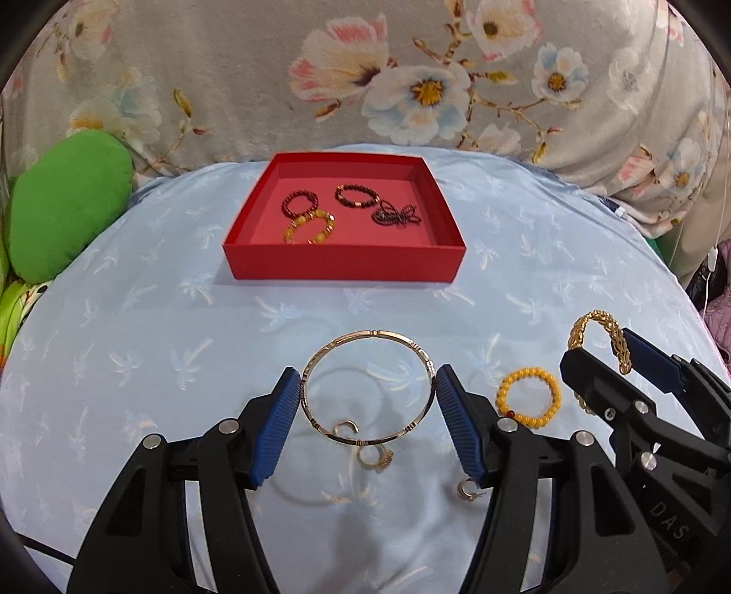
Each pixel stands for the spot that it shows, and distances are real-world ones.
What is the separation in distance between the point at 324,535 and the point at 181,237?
0.379 m

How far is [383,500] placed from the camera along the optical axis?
0.505 ft

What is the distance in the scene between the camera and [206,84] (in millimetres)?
341

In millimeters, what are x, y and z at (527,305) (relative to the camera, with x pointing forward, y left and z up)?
(279, -182, -10)

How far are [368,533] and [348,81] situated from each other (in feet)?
2.024

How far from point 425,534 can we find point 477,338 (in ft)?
0.579

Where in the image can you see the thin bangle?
(369, 386)

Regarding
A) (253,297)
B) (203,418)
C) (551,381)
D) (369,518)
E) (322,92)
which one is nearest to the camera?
(369,518)

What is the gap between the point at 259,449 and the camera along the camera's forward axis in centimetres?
7.0

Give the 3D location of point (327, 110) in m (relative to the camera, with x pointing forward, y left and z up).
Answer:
(0.456, 0.075, 0.361)

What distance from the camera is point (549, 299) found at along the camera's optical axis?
0.951ft

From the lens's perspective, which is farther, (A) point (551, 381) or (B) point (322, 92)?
(B) point (322, 92)

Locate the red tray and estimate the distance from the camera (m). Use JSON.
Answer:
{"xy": [345, 263], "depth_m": 0.269}

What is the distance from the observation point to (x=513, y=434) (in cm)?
6.8

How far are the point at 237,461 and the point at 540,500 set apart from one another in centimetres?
21.9

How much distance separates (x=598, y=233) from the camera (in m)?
0.428

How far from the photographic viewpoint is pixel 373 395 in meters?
0.207

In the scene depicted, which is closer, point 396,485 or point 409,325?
point 396,485

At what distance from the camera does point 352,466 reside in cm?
17.0
